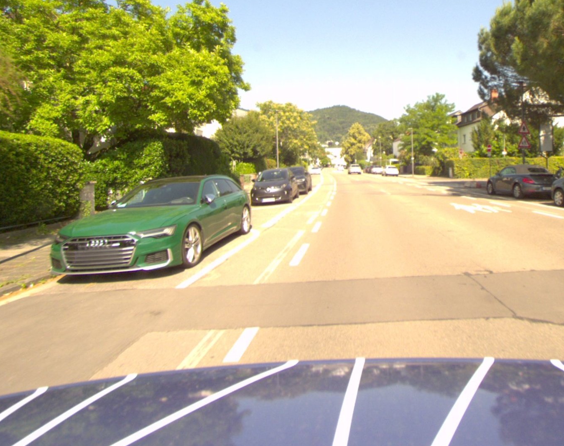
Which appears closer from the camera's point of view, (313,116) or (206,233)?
(206,233)

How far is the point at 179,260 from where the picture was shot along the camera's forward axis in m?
6.23

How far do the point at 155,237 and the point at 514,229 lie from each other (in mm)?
7848

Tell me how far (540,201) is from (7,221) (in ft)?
56.2

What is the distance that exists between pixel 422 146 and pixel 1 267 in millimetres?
46373

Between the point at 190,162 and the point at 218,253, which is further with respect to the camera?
the point at 190,162

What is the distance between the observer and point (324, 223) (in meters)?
11.0

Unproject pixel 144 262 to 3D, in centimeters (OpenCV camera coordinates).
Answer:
(-176, 49, 579)

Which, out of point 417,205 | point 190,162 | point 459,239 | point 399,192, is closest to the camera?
point 459,239

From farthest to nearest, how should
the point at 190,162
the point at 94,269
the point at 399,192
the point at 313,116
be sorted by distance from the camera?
the point at 313,116 → the point at 399,192 → the point at 190,162 → the point at 94,269

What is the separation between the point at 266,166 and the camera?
3743 centimetres

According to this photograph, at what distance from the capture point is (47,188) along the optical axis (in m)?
10.6

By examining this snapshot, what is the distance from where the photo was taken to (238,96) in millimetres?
17363

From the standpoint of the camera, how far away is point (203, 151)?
1992 cm

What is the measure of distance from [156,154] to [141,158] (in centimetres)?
54

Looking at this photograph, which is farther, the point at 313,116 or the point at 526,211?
the point at 313,116

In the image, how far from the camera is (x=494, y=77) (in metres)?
20.2

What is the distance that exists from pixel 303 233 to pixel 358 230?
1.39m

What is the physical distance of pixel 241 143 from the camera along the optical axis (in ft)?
103

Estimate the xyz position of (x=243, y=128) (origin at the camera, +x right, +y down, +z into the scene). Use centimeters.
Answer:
(-288, -783, 3205)

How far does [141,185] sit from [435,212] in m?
11.1

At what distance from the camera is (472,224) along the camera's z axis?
9.66 metres

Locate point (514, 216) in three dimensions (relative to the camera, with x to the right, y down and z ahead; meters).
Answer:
(7.07, -0.13, 10.49)
